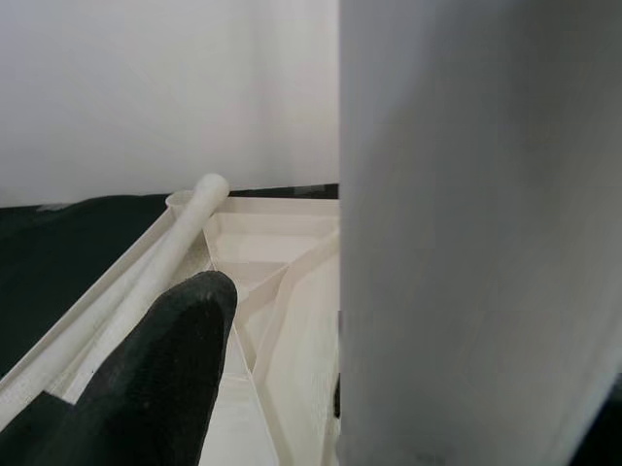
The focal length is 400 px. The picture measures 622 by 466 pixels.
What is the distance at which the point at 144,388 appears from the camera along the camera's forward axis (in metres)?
0.065

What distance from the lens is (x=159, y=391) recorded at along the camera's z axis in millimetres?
67

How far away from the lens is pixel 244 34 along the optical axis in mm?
539

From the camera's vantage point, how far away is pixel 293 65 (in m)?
0.555

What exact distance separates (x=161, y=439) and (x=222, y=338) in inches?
1.00

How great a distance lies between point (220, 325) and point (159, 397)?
23 mm

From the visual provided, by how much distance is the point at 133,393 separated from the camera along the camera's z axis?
0.063m

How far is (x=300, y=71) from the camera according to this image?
0.559 m

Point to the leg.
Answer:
(475, 233)

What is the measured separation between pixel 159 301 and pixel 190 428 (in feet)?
0.089

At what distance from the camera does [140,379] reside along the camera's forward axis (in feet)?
0.213

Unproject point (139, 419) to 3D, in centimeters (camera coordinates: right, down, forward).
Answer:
(-2.8, 2.9, 6.2)

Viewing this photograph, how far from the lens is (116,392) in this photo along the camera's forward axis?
62mm

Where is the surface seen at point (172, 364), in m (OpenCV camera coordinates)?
(-0.026, 0.023, 0.071)
